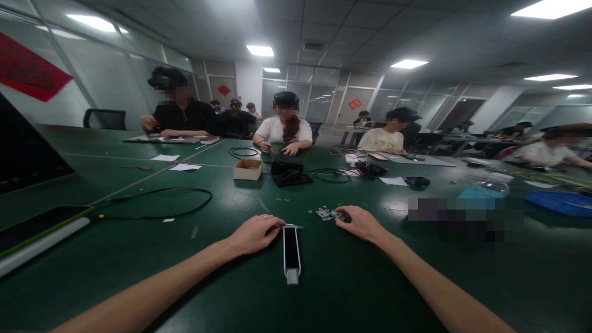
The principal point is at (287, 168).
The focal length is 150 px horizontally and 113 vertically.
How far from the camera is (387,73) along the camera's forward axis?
4663 millimetres

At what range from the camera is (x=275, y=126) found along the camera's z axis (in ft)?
3.861

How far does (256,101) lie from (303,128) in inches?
175.63

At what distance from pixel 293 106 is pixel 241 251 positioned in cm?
116.3

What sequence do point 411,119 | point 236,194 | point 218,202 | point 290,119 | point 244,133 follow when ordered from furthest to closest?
point 244,133 → point 411,119 → point 290,119 → point 236,194 → point 218,202

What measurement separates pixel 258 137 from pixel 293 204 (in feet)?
2.705

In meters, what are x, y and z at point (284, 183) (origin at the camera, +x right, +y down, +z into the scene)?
(-0.010, 0.076, 0.568)

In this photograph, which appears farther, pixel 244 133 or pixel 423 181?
pixel 244 133

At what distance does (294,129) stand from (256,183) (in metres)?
0.761

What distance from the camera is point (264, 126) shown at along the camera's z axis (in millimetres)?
1193

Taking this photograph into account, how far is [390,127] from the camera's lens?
1262 millimetres

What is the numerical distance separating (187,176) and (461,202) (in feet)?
2.880

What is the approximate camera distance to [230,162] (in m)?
0.772

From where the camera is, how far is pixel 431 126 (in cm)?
616.4

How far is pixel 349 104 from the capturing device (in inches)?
206.83

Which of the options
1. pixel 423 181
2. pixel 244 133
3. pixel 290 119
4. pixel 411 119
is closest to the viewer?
pixel 423 181

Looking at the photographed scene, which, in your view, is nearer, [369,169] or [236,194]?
[236,194]

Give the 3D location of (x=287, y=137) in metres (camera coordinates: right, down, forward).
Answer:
(0.009, -0.317, 1.138)

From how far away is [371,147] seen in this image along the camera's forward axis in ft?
4.609

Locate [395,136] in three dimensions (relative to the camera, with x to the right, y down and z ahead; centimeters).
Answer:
(103.8, -40.9, 139.7)

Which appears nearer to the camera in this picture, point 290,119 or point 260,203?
point 260,203

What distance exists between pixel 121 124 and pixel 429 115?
33.154 ft

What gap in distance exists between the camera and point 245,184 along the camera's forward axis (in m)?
0.573
